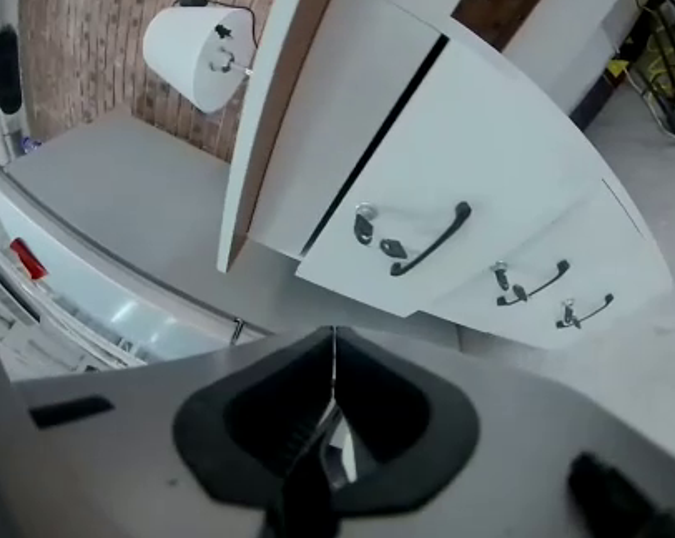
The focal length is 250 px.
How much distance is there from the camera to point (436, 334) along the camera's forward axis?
0.79 metres

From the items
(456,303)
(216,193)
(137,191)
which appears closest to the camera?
(456,303)

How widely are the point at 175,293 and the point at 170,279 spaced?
34 millimetres

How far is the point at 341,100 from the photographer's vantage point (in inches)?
6.53

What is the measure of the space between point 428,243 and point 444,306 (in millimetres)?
184

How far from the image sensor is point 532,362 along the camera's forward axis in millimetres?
554

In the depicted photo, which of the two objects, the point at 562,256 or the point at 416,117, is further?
the point at 562,256

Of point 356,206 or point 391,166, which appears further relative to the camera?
point 356,206

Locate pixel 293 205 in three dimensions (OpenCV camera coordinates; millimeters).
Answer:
(-49, -70, 271)

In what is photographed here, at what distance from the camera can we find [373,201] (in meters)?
0.21

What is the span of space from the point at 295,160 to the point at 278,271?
0.46m

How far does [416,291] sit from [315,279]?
0.13 metres

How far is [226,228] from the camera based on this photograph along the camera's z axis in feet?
0.77

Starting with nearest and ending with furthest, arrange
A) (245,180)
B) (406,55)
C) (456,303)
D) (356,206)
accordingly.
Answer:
(406,55)
(245,180)
(356,206)
(456,303)

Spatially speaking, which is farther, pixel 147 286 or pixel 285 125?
pixel 147 286

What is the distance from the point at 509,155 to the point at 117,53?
1254mm

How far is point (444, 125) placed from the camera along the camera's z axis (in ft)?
0.47

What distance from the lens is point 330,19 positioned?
0.379 ft

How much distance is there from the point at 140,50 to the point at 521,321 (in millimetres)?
1338

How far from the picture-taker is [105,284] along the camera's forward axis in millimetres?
456

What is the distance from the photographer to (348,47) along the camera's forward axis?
131mm

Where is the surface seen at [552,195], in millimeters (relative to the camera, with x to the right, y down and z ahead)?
(184, -52, 170)

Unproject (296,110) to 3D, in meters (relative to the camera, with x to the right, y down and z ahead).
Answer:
(-0.034, -0.129, 0.178)
